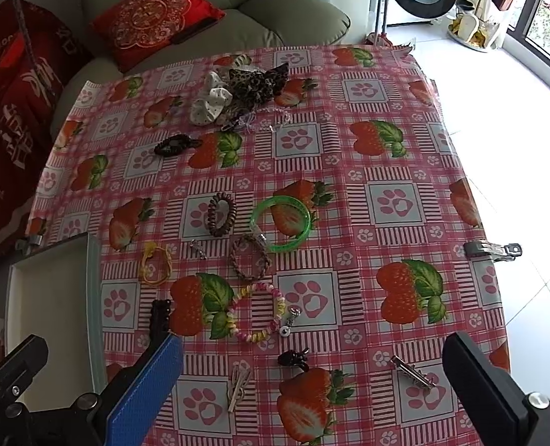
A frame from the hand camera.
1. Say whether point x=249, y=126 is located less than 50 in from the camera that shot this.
yes
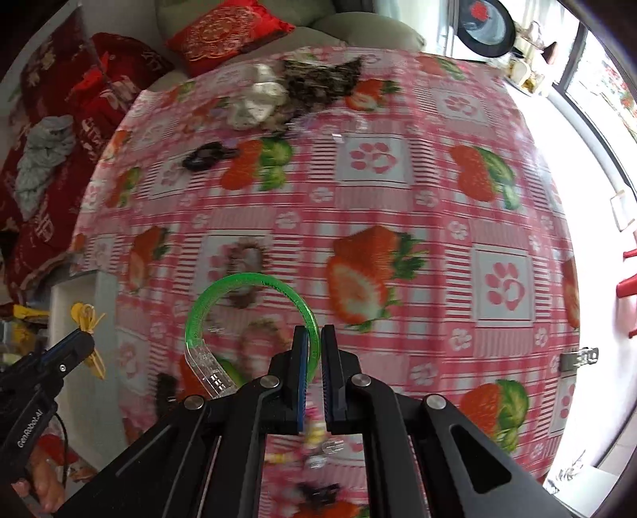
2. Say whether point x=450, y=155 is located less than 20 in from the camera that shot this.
yes
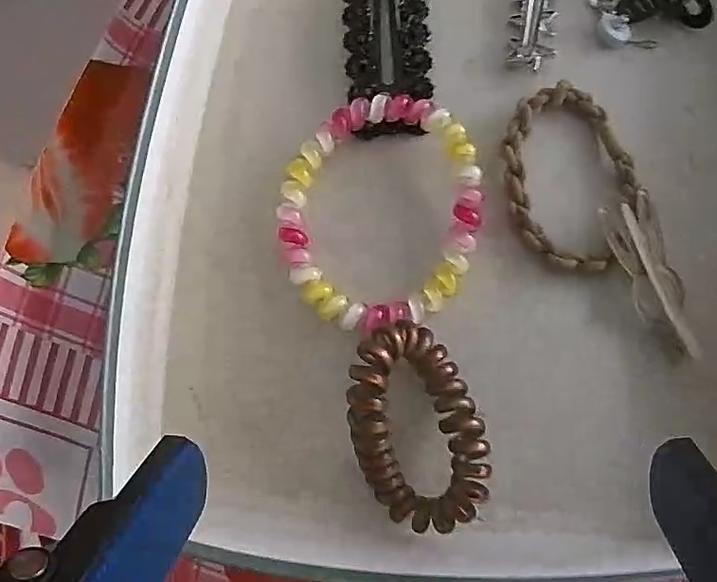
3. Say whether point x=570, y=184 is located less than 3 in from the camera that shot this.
no
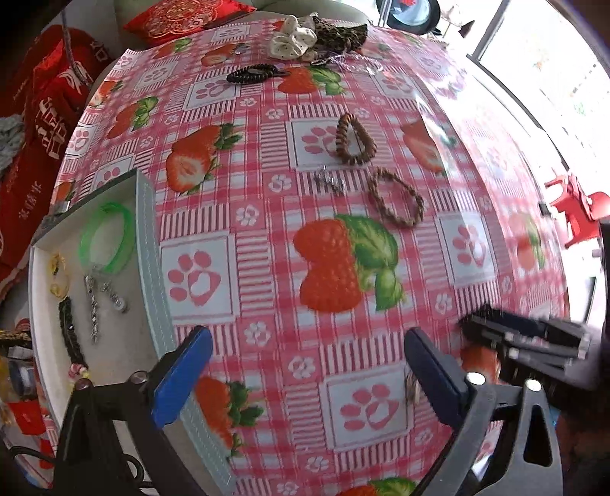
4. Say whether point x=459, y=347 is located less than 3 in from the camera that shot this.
no
